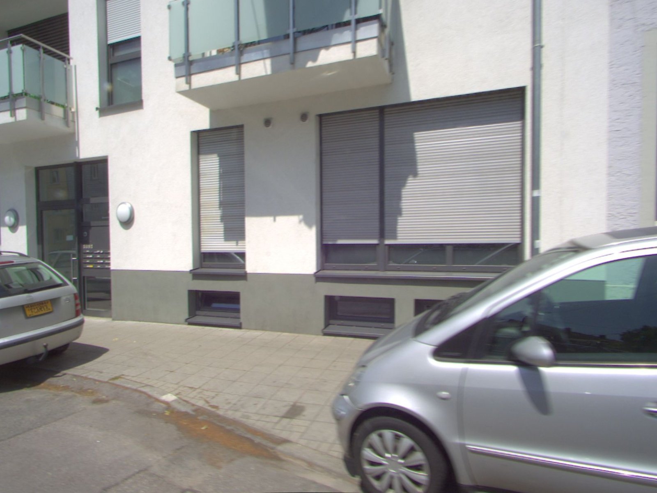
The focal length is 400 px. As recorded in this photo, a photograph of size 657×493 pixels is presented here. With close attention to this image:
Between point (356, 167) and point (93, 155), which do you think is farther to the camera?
point (93, 155)

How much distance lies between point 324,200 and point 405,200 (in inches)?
49.8

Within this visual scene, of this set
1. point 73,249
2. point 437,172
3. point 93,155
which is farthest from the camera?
point 73,249

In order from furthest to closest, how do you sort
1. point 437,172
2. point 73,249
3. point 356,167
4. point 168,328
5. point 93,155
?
point 73,249, point 93,155, point 168,328, point 356,167, point 437,172

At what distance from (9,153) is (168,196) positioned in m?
4.54

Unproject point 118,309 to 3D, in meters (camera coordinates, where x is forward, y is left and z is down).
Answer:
(7.58, 4.06, 1.18)

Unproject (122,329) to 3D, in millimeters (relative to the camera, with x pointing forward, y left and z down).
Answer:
(6959, 3651, 1417)

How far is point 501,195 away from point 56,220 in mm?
9522

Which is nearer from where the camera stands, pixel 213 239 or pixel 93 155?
pixel 213 239

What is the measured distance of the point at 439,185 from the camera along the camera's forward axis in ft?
19.1

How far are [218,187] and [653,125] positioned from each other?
6.11m

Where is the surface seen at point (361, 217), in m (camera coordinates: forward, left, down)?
(6.20, -0.51, -0.43)

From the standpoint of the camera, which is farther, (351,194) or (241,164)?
(241,164)

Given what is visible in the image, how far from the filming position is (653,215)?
16.1 ft

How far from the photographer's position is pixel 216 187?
7.06m

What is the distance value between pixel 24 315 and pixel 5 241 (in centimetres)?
578

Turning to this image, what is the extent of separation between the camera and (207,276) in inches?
272

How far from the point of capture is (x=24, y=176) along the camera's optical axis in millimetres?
8469

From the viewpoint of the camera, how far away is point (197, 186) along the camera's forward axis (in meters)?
7.18

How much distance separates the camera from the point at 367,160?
20.2 ft

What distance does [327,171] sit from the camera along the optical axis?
6.37 meters

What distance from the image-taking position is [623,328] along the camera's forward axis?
314cm

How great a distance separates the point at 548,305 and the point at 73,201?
1068cm
